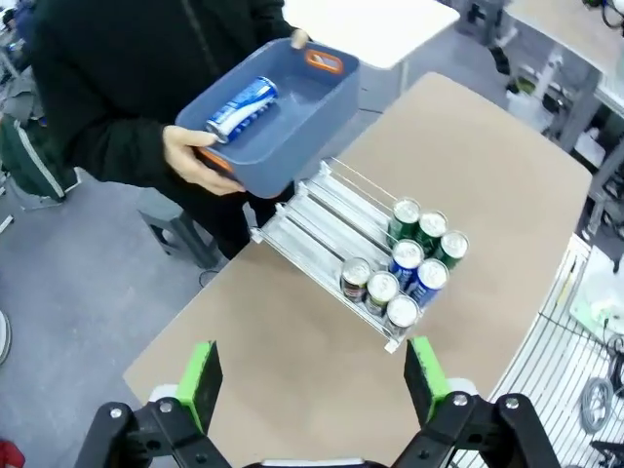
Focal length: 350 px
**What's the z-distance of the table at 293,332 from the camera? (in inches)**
~26.5 in.

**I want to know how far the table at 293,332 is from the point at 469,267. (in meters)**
~0.395 m.

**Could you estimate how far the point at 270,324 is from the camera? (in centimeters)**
~68.3 cm.

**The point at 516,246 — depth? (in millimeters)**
~714 mm.

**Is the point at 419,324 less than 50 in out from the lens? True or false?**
True.

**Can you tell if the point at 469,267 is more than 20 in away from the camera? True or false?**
True.

